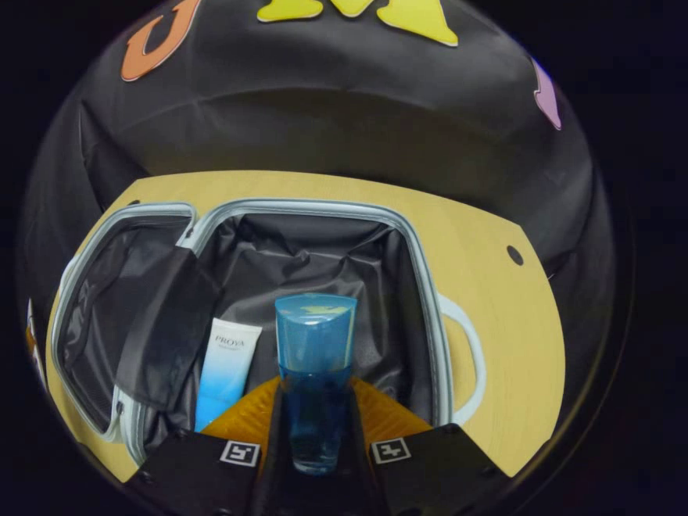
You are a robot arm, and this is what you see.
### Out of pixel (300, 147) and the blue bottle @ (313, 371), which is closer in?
blue bottle @ (313, 371)

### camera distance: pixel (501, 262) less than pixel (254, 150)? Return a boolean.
True

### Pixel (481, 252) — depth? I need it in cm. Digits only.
40.2

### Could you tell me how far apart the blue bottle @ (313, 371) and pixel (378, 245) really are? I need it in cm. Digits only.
23.7

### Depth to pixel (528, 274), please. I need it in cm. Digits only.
38.9

